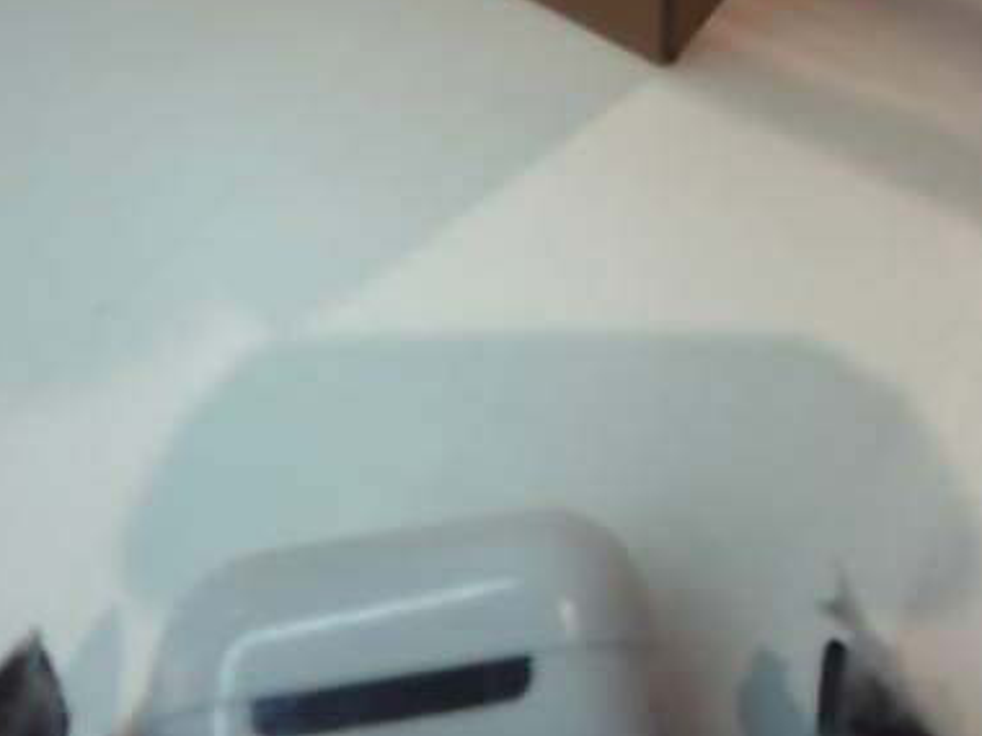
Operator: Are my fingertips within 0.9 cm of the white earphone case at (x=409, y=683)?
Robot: No.
